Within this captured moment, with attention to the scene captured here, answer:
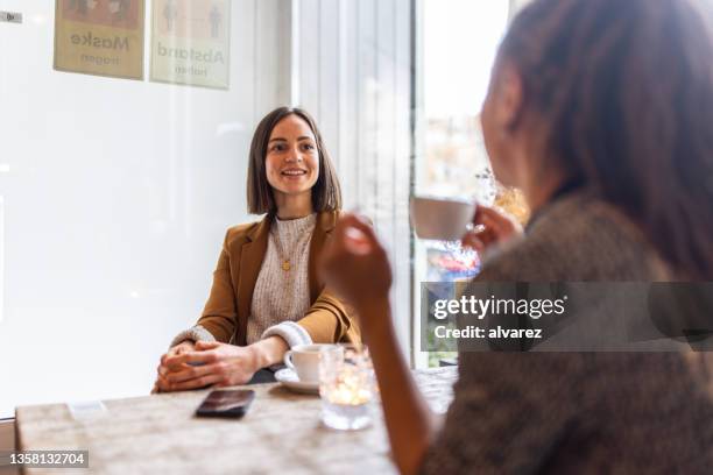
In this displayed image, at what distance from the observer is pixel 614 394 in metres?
0.53

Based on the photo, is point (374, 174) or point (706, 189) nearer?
point (706, 189)

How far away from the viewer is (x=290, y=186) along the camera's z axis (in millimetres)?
2004

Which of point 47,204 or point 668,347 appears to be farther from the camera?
point 47,204

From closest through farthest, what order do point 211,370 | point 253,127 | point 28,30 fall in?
point 211,370 < point 28,30 < point 253,127

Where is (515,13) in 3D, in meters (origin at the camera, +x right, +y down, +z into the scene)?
(0.17, -0.24, 0.67)

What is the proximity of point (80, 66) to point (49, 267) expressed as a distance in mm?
785

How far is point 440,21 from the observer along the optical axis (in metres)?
2.77

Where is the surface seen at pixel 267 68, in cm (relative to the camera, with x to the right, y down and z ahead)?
(-40, -76, 285)

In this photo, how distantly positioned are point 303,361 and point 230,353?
25 centimetres

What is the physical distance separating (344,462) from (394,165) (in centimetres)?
215

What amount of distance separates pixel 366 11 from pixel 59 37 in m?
1.28

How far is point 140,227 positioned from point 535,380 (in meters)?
2.28

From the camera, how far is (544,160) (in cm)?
64

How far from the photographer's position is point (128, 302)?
2.55 metres

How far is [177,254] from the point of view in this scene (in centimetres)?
265

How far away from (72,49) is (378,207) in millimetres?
1385

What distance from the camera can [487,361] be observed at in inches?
22.1

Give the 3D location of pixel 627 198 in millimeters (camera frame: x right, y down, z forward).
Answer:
(251, -36, 588)

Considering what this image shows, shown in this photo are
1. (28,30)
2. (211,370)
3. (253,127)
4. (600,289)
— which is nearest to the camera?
(600,289)

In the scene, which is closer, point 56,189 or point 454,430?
point 454,430

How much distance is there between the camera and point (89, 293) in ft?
8.12

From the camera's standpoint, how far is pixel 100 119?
2502mm
